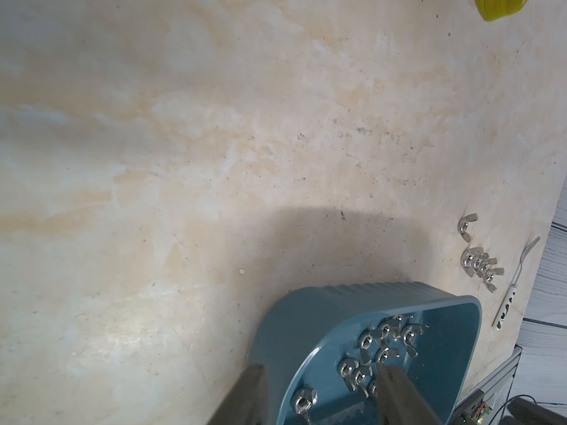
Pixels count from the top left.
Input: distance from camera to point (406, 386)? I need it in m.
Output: Around 0.076 meters.
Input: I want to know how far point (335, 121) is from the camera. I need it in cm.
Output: Depth: 19.8 centimeters.
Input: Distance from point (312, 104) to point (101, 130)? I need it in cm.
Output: Roughly 11.8 centimeters in a straight line.
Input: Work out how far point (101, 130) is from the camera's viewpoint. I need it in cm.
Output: About 13.6 centimeters.
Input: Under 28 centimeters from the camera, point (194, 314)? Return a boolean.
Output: True
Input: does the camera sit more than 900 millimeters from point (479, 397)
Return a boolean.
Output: False
